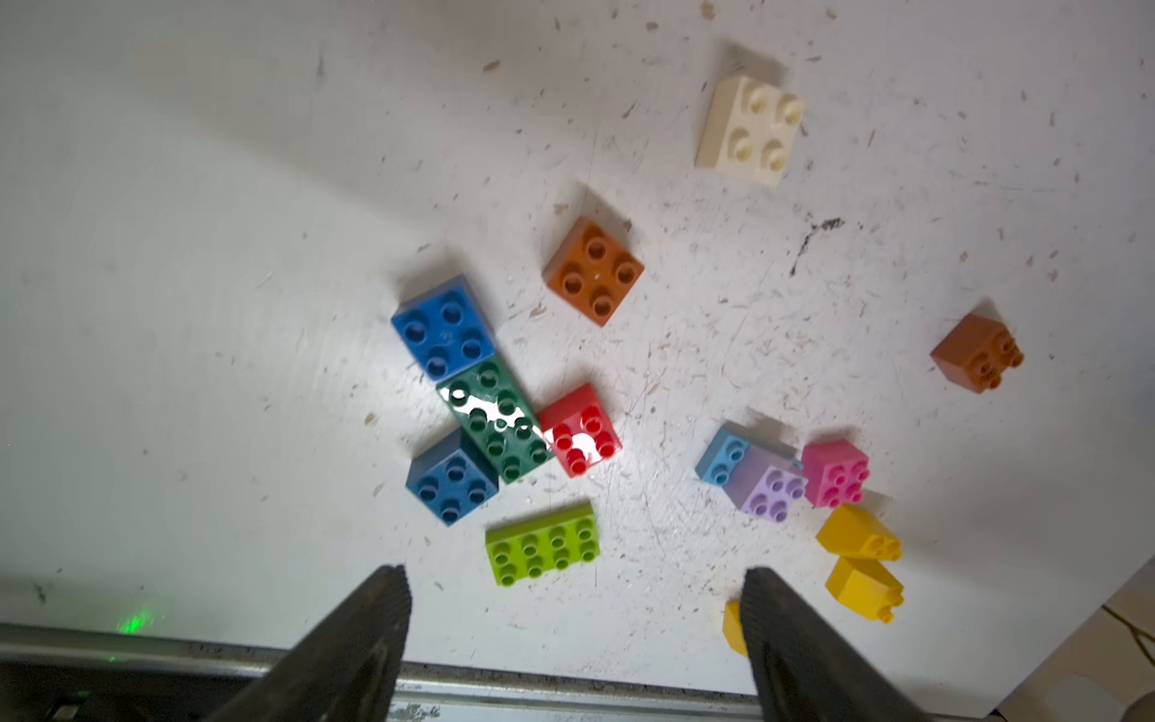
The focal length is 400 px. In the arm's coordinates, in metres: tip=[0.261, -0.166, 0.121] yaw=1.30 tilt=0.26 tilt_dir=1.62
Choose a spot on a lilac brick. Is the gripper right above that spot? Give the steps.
Lilac brick: at (764, 487)
Where the gripper would land: (520, 384)
Error right in the picture: about 0.129 m
Error up in the picture: about -0.063 m
Picture right, in the arm's axes = (cos(yaw), sin(yaw)) = (cos(1.30), sin(1.30)) = (0.267, 0.964)
Picture up, in the arm's axes = (-sin(yaw), cos(yaw)) = (-0.964, 0.267)
Move = error right * picture right + error up * picture up = 0.129 * (0.267, 0.964) + (-0.063) * (-0.964, 0.267) = (0.095, 0.108) m
Target = tip + move = (0.261, -0.166) + (0.095, 0.108) = (0.356, -0.058) m
Distance to move = sqrt(0.095^2 + 0.108^2) = 0.144 m
Lined up (within 0.02 m)? 0.144 >= 0.02, so no
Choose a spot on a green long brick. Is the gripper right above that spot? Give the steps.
Green long brick: at (547, 543)
Where the gripper would land: (520, 384)
Error right in the picture: about 0.010 m
Error up in the picture: about -0.094 m
Picture right, in the arm's axes = (cos(yaw), sin(yaw)) = (cos(1.30), sin(1.30)) = (0.267, 0.964)
Picture up, in the arm's axes = (-sin(yaw), cos(yaw)) = (-0.964, 0.267)
Move = error right * picture right + error up * picture up = 0.010 * (0.267, 0.964) + (-0.094) * (-0.964, 0.267) = (0.093, -0.015) m
Target = tip + move = (0.261, -0.166) + (0.093, -0.015) = (0.354, -0.181) m
Distance to move = sqrt(0.093^2 + (-0.015)^2) = 0.094 m
Lined up (within 0.02 m)? 0.094 >= 0.02, so no
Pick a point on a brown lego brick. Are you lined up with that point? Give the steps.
Brown lego brick: at (976, 352)
Where the gripper would land: (520, 384)
Error right in the picture: about 0.259 m
Error up in the picture: about -0.001 m
Picture right, in the arm's axes = (cos(yaw), sin(yaw)) = (cos(1.30), sin(1.30)) = (0.267, 0.964)
Picture up, in the arm's axes = (-sin(yaw), cos(yaw)) = (-0.964, 0.267)
Move = error right * picture right + error up * picture up = 0.259 * (0.267, 0.964) + (-0.001) * (-0.964, 0.267) = (0.070, 0.249) m
Target = tip + move = (0.261, -0.166) + (0.070, 0.249) = (0.331, 0.083) m
Distance to move = sqrt(0.070^2 + 0.249^2) = 0.259 m
Lined up (within 0.02 m)? 0.259 >= 0.02, so no
